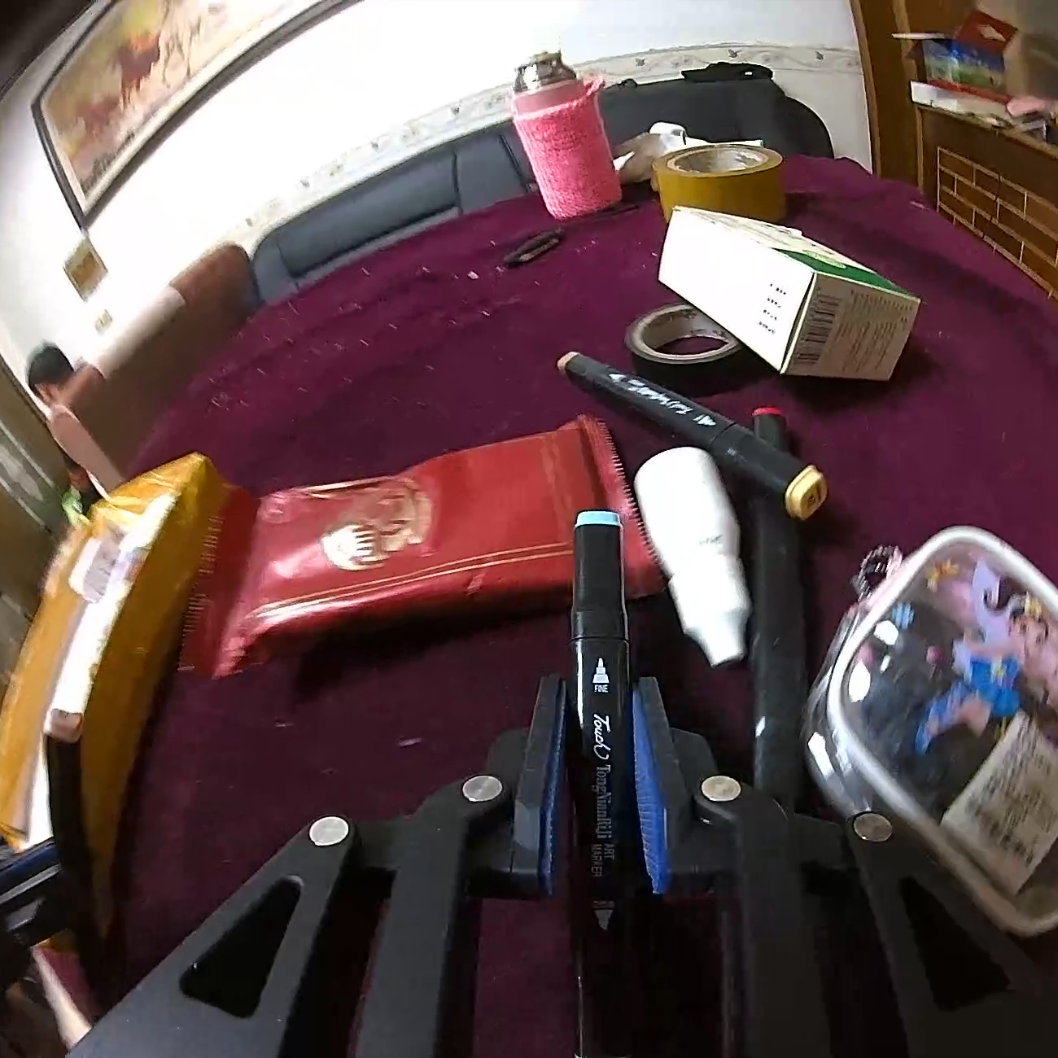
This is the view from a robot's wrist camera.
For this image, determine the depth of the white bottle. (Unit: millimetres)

146 mm

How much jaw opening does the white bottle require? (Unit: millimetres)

23 mm

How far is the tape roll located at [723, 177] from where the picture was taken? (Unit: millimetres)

278 mm

